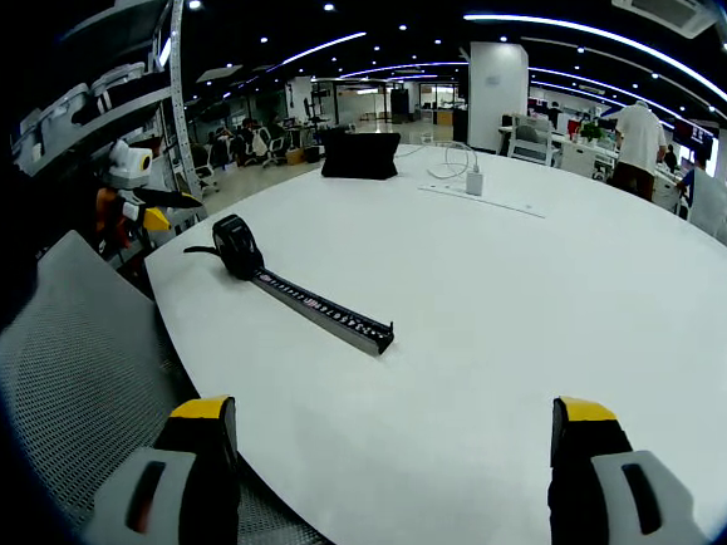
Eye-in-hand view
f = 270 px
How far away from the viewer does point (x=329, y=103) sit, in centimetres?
Approximately 523.0 cm.

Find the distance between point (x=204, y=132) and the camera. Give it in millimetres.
Looks like 4662 mm.

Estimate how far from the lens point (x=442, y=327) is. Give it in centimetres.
The depth is 25.4 cm.

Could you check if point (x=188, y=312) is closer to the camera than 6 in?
nope

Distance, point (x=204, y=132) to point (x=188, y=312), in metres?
Roughly 6.396 m.

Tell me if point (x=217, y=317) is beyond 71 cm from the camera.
nope

